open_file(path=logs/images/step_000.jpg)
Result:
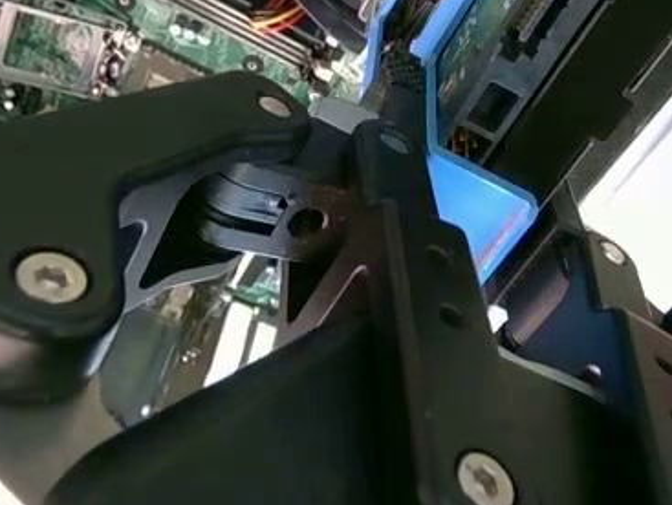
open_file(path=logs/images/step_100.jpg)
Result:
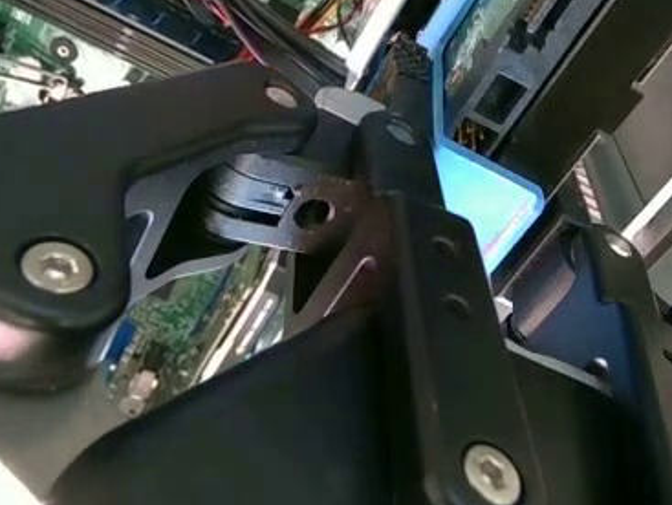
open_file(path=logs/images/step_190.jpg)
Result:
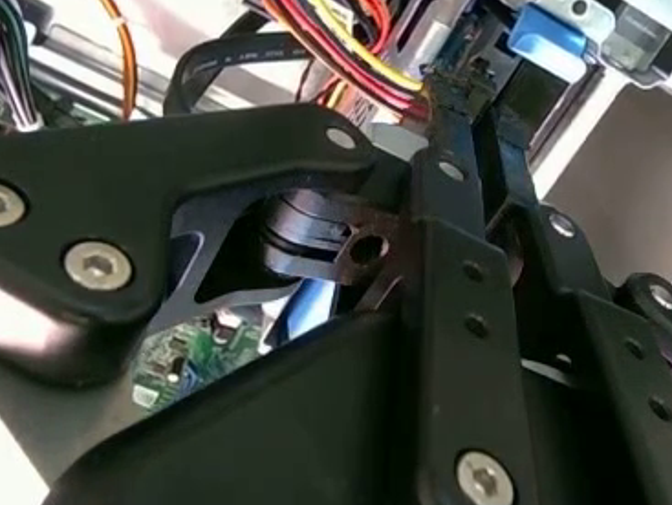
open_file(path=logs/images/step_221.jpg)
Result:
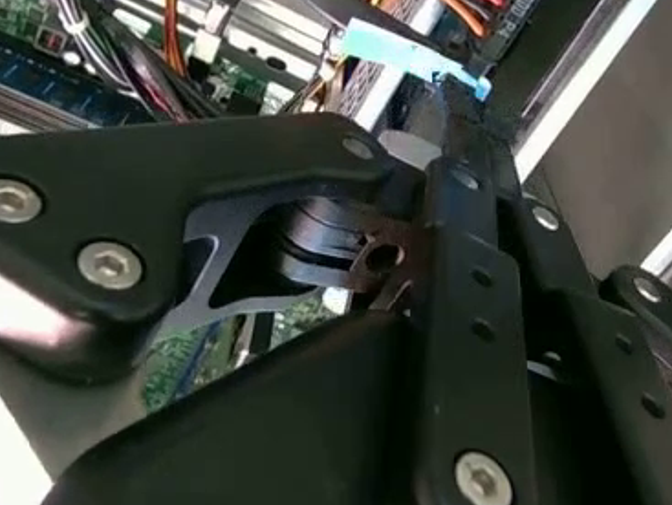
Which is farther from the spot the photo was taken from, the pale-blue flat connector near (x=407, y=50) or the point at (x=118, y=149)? pale-blue flat connector near (x=407, y=50)
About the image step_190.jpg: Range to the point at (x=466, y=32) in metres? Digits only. 0.161
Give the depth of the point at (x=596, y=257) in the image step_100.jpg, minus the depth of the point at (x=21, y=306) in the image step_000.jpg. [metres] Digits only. 0.049
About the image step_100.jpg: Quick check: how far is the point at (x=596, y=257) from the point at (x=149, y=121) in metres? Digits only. 0.071
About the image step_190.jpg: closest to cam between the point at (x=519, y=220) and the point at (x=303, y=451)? point at (x=303, y=451)
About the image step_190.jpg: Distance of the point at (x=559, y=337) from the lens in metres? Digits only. 0.100
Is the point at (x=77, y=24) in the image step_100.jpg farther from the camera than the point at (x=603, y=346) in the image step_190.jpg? yes
